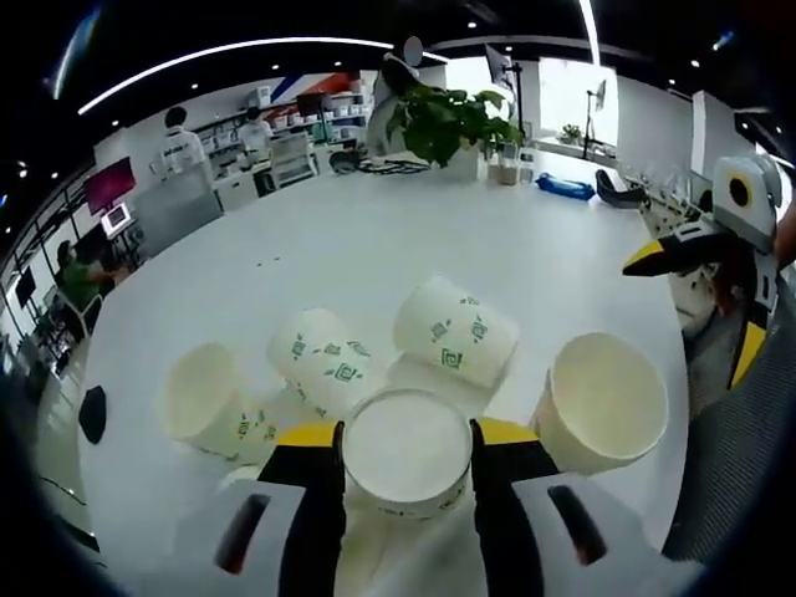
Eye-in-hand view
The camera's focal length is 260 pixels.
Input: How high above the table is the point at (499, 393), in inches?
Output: 0.0 inches
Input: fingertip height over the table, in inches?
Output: 2.8 inches
